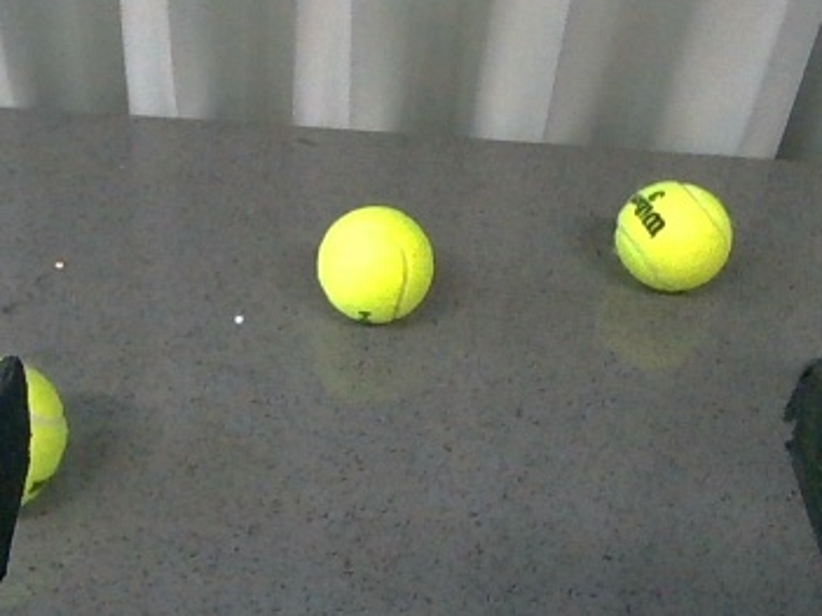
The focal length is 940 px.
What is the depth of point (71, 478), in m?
0.440
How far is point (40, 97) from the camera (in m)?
0.792
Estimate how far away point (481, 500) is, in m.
0.444
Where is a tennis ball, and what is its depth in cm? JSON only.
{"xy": [373, 249], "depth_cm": 52.3}
